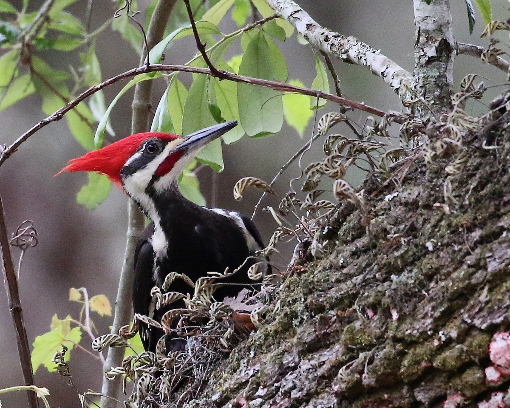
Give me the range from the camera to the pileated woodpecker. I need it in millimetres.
666 mm
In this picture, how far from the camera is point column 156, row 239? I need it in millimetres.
668 mm
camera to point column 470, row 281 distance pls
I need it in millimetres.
407 mm
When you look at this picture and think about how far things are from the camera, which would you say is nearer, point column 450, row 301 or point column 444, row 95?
point column 450, row 301
